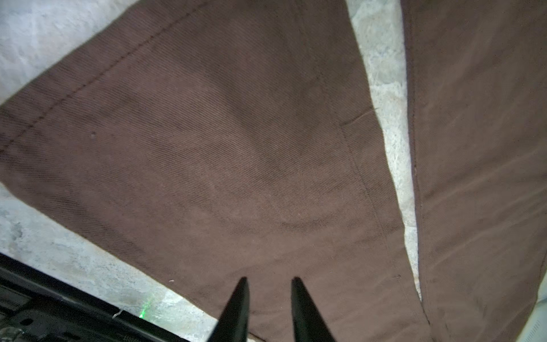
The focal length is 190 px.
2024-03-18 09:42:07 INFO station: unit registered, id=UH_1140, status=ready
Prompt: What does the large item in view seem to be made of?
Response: It seems to be made of woven fabric.

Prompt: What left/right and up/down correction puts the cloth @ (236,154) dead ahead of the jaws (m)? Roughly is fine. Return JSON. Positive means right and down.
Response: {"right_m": -0.02, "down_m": -0.04}

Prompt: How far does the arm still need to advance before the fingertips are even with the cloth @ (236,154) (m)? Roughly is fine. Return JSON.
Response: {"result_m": 0.07}

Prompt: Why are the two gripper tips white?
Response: They aren't white; they're black.

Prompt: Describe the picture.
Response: A brown garment that looks like a pair of trousers lies on a pale, mottled surface, with two dark gripper tips at the bottom edge and black equipment in the lower left corner.

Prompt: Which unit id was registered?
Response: The registered unit id is UH_1140.

